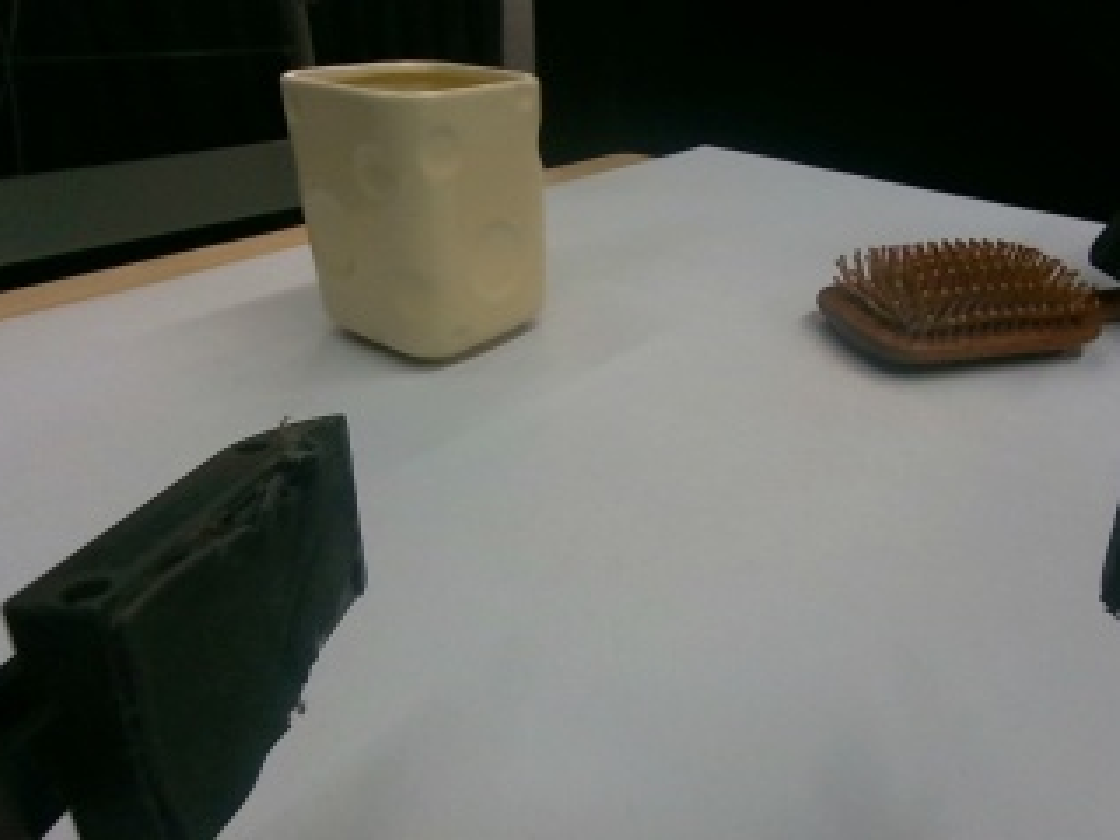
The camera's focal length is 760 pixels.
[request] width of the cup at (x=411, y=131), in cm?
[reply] 9.6 cm
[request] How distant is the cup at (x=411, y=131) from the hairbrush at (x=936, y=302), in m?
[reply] 0.232 m
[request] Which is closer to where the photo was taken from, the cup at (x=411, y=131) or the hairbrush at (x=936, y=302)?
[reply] the cup
